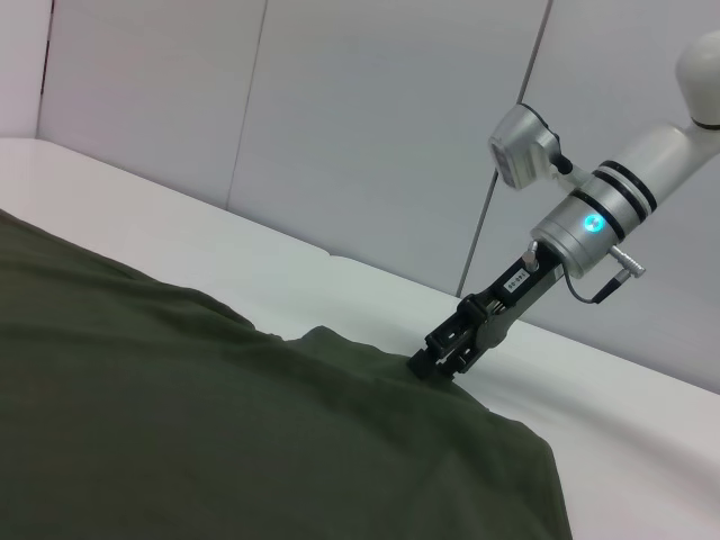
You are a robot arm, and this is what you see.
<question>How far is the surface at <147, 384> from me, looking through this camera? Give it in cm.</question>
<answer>48.3cm.</answer>
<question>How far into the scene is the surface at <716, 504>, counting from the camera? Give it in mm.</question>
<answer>Looks like 526mm.</answer>
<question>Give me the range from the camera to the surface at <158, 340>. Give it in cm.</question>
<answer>55.4cm or so.</answer>
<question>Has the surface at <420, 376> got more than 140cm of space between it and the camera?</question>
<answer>Nope.</answer>
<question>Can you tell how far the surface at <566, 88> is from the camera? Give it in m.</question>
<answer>0.805m or so.</answer>
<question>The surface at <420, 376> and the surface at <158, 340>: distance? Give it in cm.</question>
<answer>They're about 21.9cm apart.</answer>
